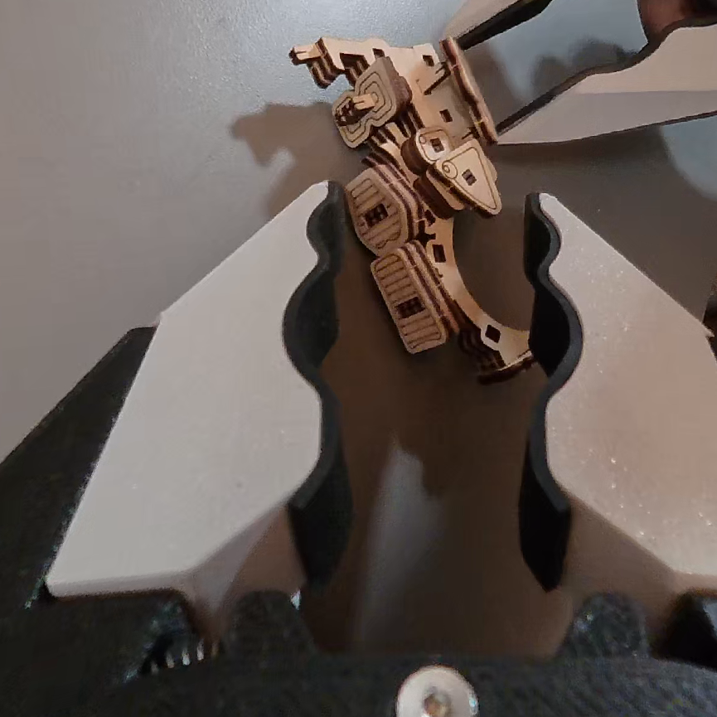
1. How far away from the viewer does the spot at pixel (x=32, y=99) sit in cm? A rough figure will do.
13 centimetres
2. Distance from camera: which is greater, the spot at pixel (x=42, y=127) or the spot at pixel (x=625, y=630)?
the spot at pixel (x=42, y=127)
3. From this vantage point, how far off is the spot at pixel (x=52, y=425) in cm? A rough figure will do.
9 centimetres
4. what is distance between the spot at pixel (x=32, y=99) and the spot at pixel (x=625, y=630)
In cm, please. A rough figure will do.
13 centimetres
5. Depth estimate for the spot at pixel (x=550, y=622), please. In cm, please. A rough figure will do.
17 centimetres
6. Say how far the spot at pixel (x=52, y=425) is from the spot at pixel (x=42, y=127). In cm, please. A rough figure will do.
7 centimetres
